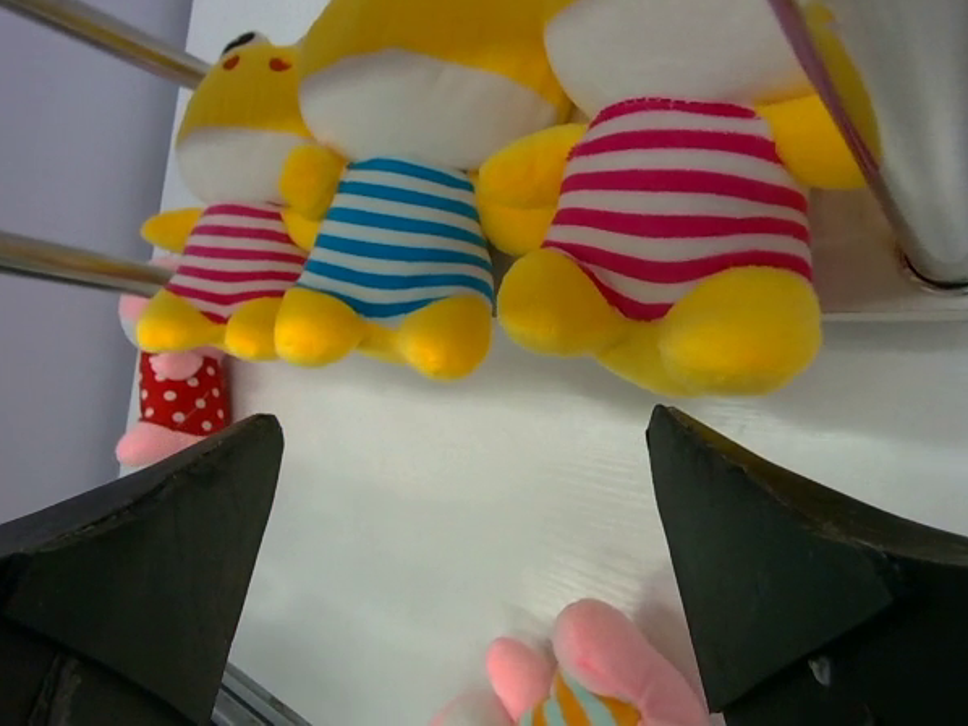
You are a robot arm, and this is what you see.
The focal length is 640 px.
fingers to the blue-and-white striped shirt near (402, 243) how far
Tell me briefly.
12.6 cm.
